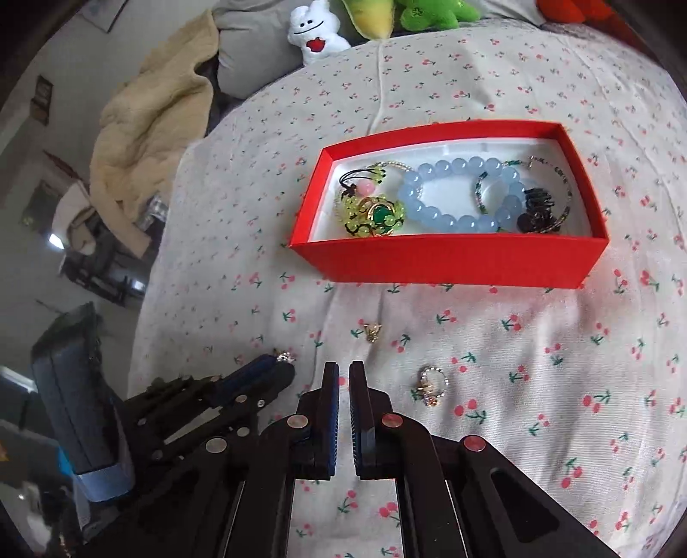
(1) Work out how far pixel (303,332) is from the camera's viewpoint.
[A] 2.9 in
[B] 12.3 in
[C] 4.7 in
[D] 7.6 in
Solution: D
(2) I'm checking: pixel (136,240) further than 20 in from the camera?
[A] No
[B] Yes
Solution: B
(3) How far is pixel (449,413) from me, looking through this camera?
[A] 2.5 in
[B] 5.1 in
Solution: B
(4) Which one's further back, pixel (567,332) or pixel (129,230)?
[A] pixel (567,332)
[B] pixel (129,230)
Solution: B
